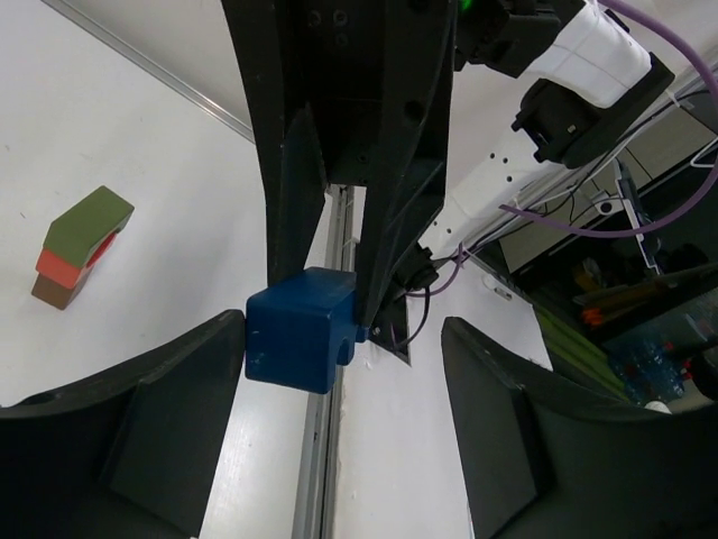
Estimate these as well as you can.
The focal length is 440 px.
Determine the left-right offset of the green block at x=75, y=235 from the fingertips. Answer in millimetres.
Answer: 198 millimetres left
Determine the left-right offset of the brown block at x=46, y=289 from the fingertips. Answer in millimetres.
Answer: 262 millimetres left
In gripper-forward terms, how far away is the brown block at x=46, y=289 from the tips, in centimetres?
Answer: roughly 14.2 centimetres
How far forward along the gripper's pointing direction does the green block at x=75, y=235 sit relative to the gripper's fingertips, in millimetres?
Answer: roughly 136 millimetres
